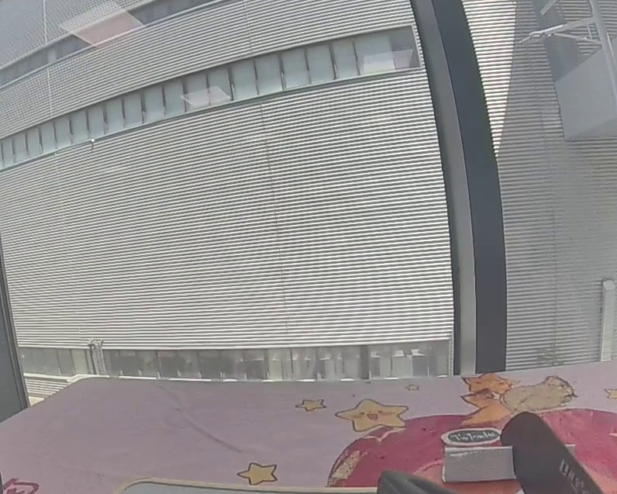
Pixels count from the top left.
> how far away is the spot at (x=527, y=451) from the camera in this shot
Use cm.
26.3 cm.
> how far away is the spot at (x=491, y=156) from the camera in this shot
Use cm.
61.9 cm.
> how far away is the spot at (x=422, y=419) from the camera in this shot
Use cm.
37.2 cm.
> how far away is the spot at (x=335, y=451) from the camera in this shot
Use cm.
32.6 cm.
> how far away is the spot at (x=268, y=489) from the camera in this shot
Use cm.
27.3 cm.
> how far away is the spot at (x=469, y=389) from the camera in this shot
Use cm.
42.7 cm.
